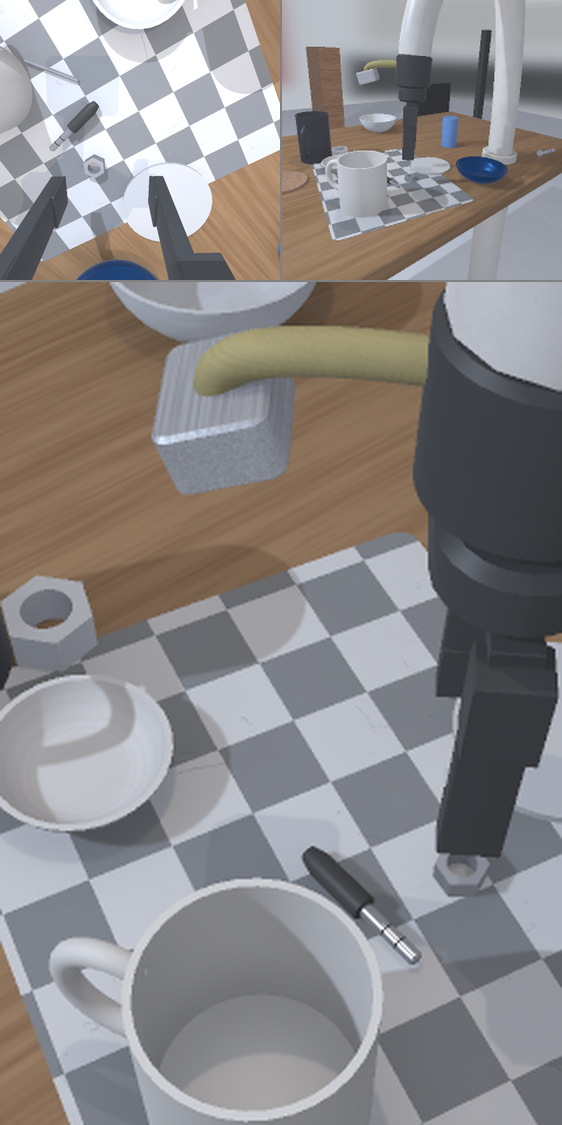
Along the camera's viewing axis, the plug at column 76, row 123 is one hundred eighty-seven millimetres out.
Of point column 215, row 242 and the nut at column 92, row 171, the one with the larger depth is point column 215, row 242.
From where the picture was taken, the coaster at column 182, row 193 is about two hundred twenty-four millimetres away.
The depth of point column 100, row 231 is two hundred thirty-five millimetres.
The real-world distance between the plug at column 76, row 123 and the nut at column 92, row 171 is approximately fifty-two millimetres.
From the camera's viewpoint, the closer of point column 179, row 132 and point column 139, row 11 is point column 139, row 11.
